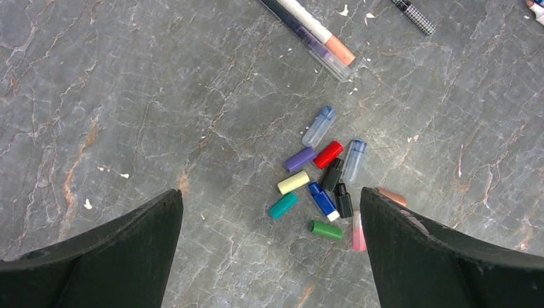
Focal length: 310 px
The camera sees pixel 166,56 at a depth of 0.293 metres.
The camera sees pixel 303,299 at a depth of 0.313 metres.
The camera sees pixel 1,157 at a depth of 0.294 metres.
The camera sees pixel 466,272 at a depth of 0.066 metres.
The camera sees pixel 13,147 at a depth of 0.294 metres.
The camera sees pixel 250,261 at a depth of 0.308 metres.
